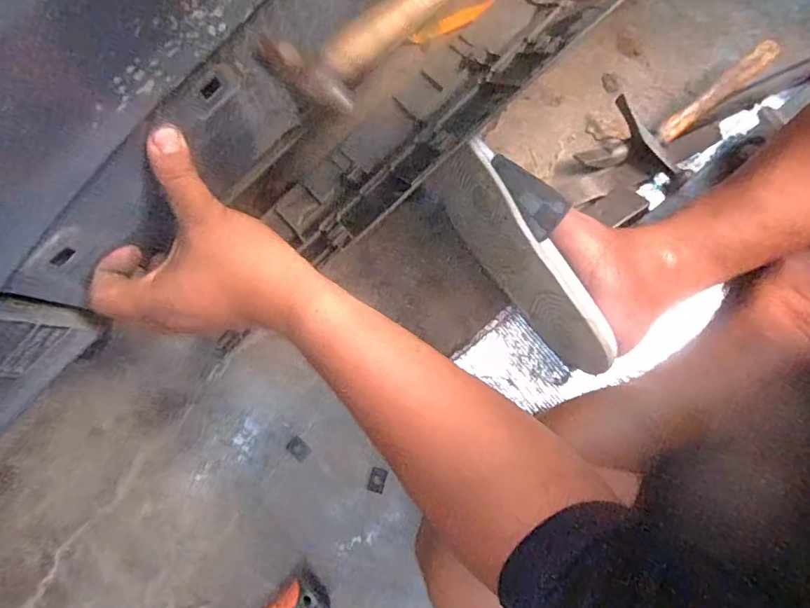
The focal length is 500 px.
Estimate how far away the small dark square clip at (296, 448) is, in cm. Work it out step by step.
Edge pixels: (289, 440), (307, 457)
Actual size ≈ 2.7 cm
Size in the image = √((307 − 289)² + (457 − 440)²) = 25 px
Distance from the camera = focal length × actual size ÷ size in the image = 500 × 2.7 ÷ 25 = 54.0 cm
